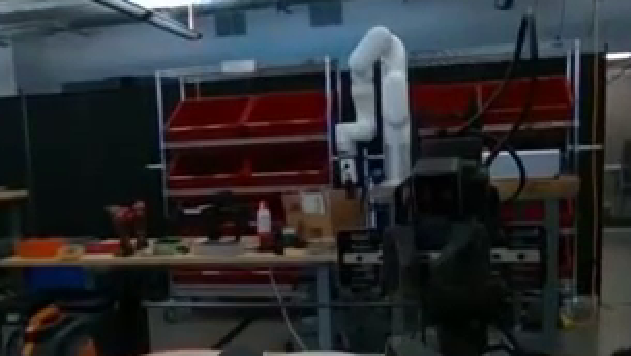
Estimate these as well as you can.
1. So how far away from us is the spot at (222, 181) in this picture?
1) 13.4 feet
2) 61.6 feet
3) 6.3 feet
4) 28.7 feet
1
2. I'm checking: the spot at (94, 119) further than 9.9 feet from the camera?
1) Yes
2) No
1
3. What's the range from the camera to the spot at (305, 274)?
1) 5.9 feet
2) 1.4 feet
3) 2.9 feet
4) 12.0 feet
4
4. Is the spot at (3, 135) or the spot at (228, 257) the nearer one?
1) the spot at (228, 257)
2) the spot at (3, 135)
1
